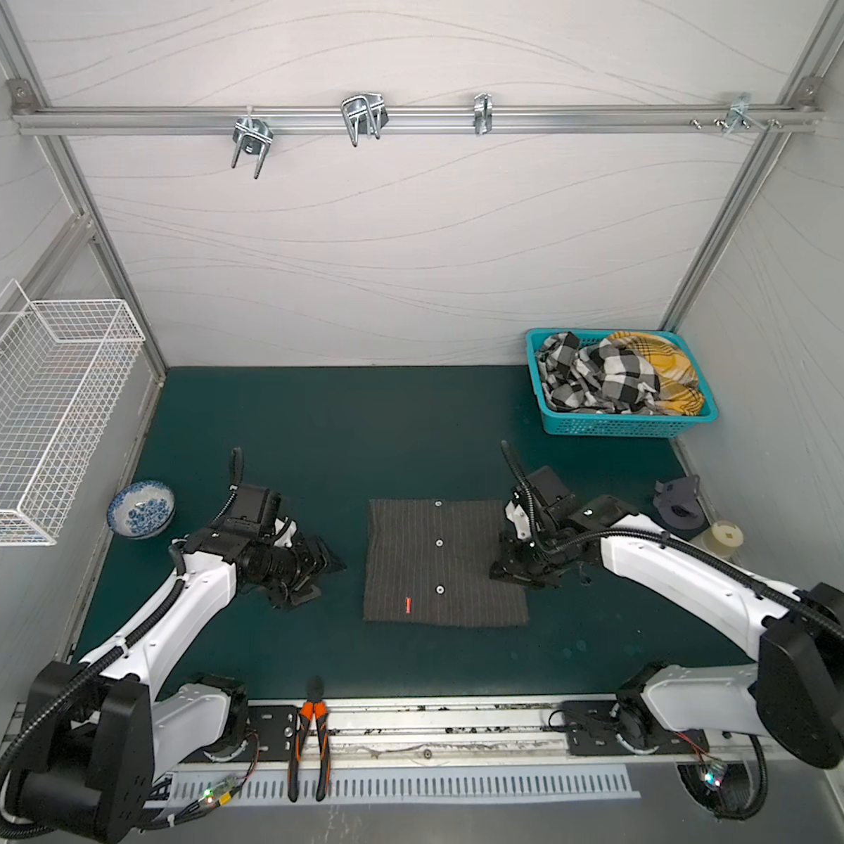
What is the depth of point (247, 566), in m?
0.618
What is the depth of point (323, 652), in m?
0.821
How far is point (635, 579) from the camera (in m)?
0.577
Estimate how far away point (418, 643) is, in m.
0.838
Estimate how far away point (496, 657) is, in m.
0.820
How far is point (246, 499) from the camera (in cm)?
69.8
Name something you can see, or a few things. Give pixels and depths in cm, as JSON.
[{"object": "grey pinstriped long sleeve shirt", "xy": [418, 572], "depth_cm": 88.1}, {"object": "yellow patterned shirt", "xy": [676, 378], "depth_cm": 108.3}, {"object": "orange black pliers", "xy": [315, 707], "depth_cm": 76.6}, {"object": "teal plastic basket", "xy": [555, 423], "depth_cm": 107.2}, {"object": "black white checked shirt", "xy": [607, 375], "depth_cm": 105.1}]
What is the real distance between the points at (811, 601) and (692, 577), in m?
0.092
